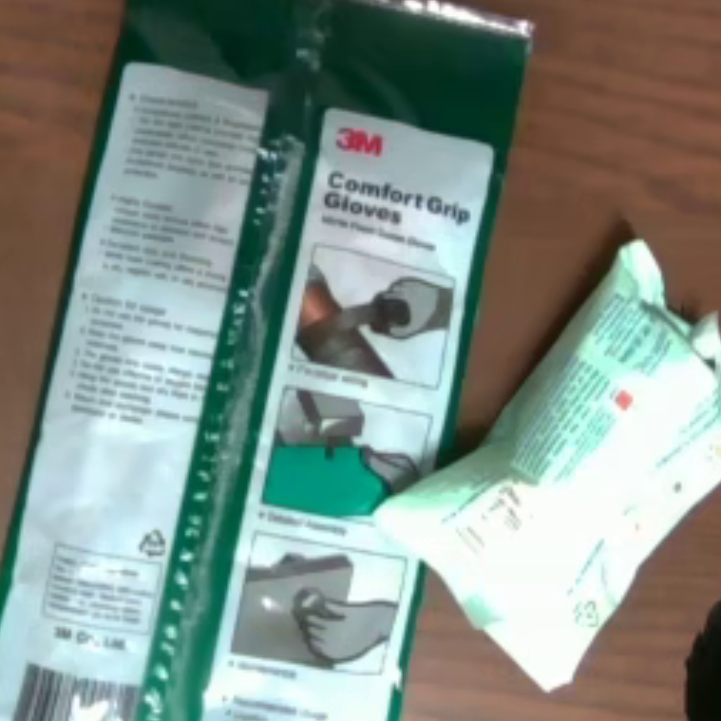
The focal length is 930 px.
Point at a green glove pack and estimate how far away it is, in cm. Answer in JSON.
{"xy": [183, 702], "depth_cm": 28.2}
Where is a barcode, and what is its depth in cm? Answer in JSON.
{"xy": [69, 719], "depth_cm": 27.8}
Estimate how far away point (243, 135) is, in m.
0.30
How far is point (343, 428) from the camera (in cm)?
29.6
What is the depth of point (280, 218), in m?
0.30
